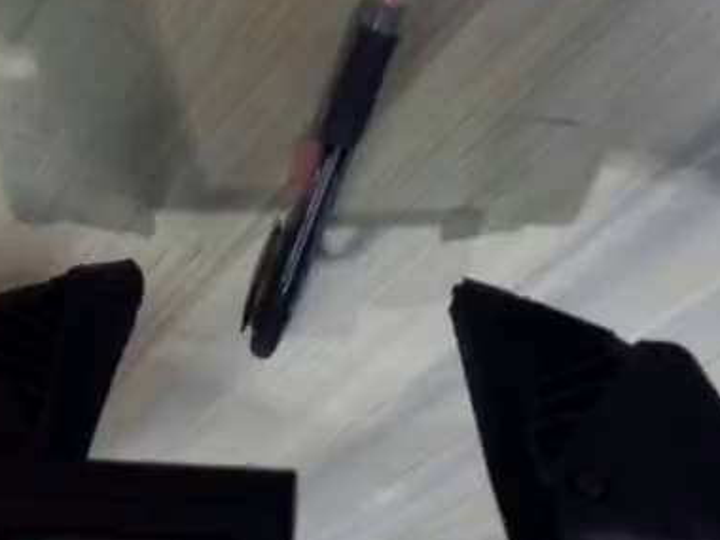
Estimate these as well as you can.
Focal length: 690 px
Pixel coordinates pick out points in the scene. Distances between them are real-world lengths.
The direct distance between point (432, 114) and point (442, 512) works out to 9.5 inches.
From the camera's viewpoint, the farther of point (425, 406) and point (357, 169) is point (425, 406).
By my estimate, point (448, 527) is 15.0 inches from the camera.
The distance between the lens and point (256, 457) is 12.0 inches.
